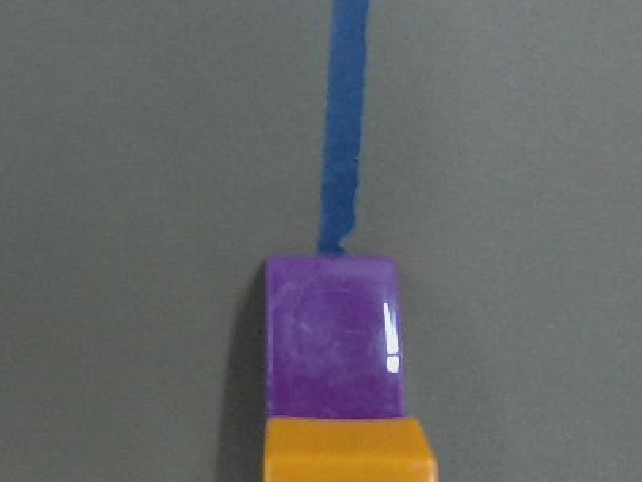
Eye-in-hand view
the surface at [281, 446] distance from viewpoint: 140 millimeters
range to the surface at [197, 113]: 191 millimeters
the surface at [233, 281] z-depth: 193 millimeters
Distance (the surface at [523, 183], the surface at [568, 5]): 48 millimeters
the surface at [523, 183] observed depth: 198 millimeters
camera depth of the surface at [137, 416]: 193 millimeters
